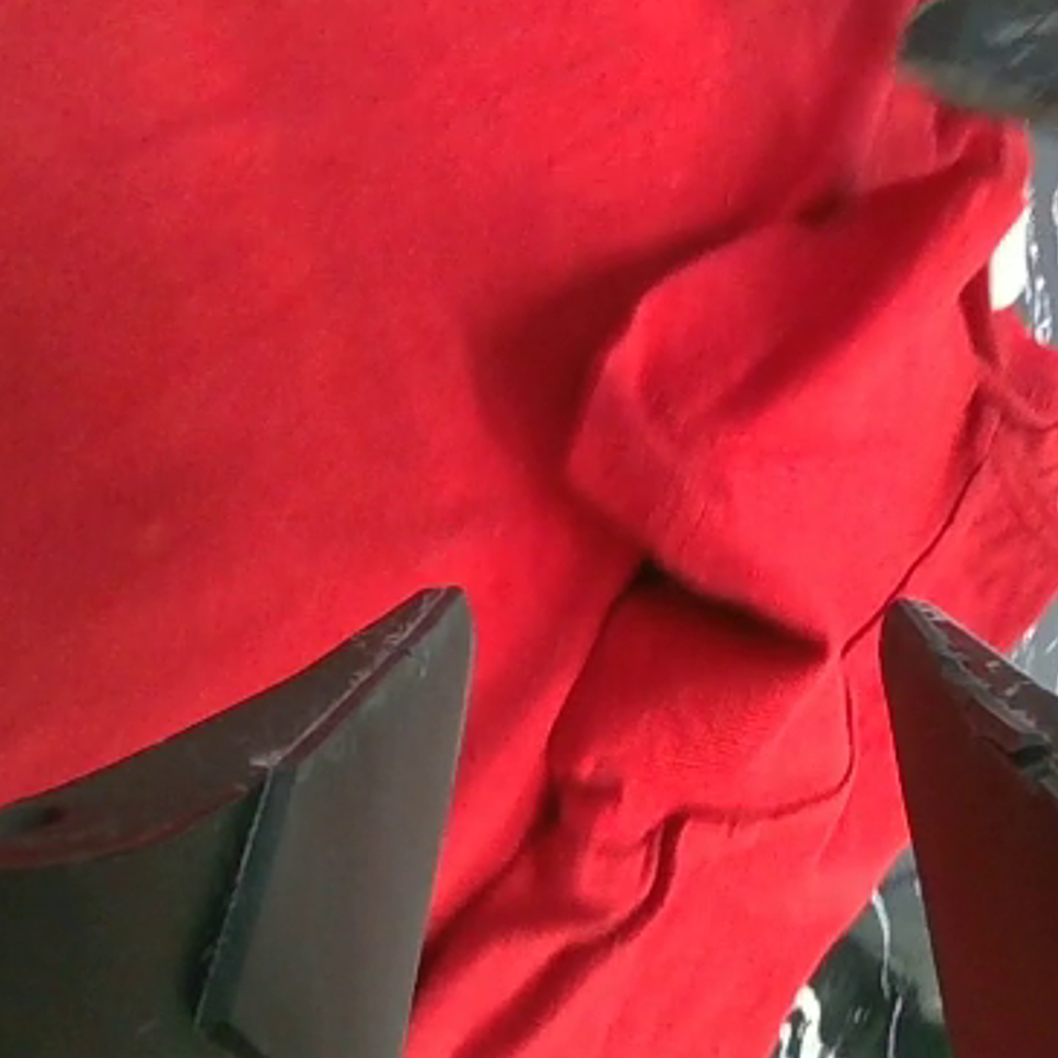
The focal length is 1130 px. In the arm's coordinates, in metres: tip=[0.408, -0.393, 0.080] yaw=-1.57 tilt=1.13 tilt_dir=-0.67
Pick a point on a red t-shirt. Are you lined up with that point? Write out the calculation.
Red t-shirt: pixel (317, 201)
Where the gripper would land, going straight down: (384, 584)
Offset right in the image ≈ -0.013 m
Offset up in the image ≈ 0.060 m
Image right, in the arm's axes = (cos(yaw), sin(yaw)) = (cos(-1.57), sin(-1.57)) = (0.001, -1.000)
Image up, in the arm's axes = (-sin(yaw), cos(yaw)) = (1.000, 0.001)
Move = offset right × image right + offset up × image up = -0.013 × (0.001, -1.000) + 0.060 × (1.000, 0.001) = (0.060, 0.013) m
Target = tip + move = (0.408, -0.393) + (0.060, 0.013) = (0.468, -0.380) m
Distance to move = √(0.060² + 0.013²) = 0.061 m
Lined up (within 0.02 m)? 0.061 ≥ 0.02, so no
